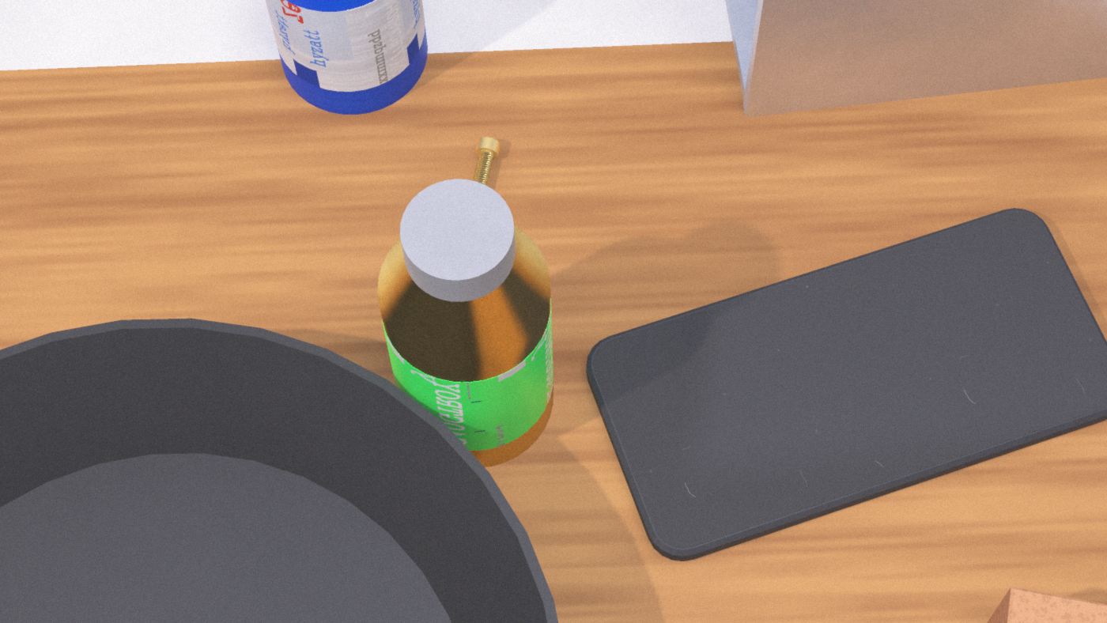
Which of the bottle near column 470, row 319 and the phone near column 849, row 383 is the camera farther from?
phone

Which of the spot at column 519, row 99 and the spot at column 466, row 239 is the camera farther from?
spot at column 519, row 99

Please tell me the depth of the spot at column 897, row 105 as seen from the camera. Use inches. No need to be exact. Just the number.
26

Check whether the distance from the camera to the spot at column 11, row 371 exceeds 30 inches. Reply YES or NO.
NO

